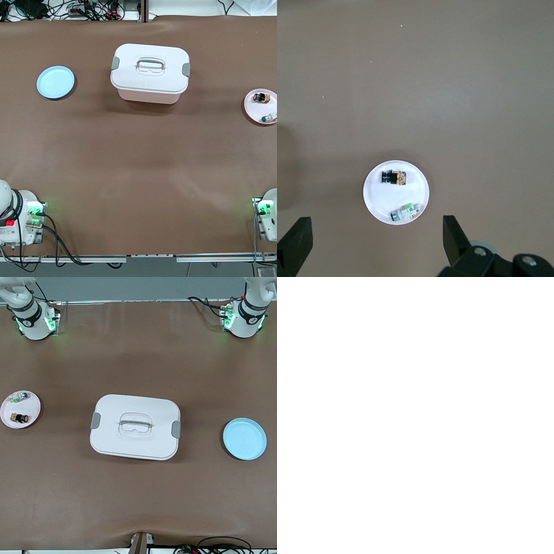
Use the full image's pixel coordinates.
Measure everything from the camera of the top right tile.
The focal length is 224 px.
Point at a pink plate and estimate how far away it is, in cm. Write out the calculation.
Pixel: (373, 196)
Edge pixels: (363, 192), (429, 192)
Apparent size = 429 - 363 = 66 px
Real size ≈ 18.6 cm
Distance = focal length · real size / apparent size = 224 · 18.6 / 66 = 63.1 cm
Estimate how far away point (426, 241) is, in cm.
64.6
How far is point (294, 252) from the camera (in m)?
0.123
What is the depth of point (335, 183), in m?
0.648
